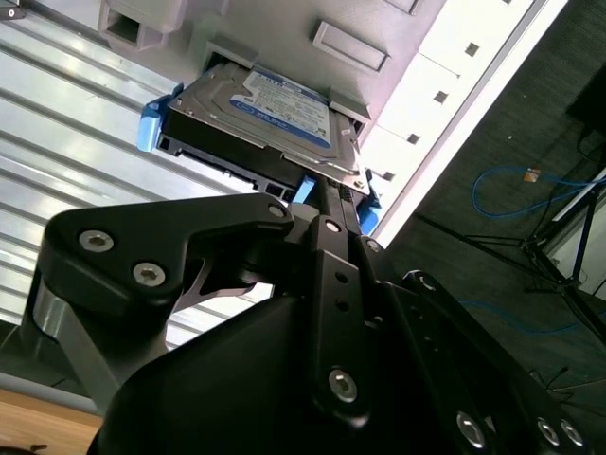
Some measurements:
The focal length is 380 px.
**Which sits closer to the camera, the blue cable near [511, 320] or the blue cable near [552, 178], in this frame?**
blue cable near [552, 178]

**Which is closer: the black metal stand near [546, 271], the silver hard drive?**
silver hard drive

